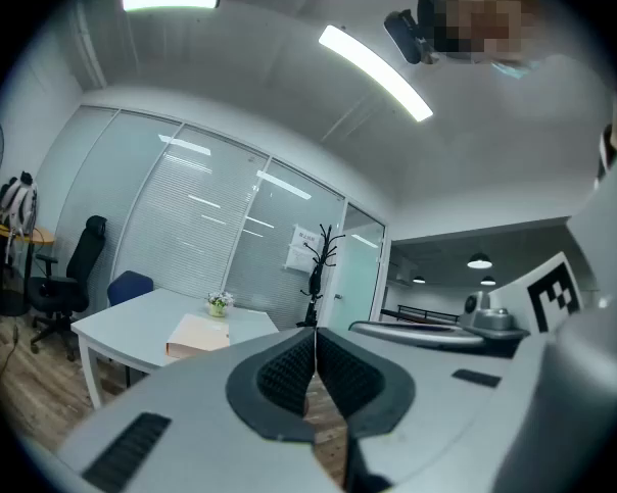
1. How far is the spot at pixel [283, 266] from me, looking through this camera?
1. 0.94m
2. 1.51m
2. 1.51m
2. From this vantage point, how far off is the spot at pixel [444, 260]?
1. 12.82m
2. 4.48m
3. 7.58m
2. 4.48m
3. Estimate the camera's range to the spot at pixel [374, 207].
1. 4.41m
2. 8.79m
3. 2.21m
3. 2.21m
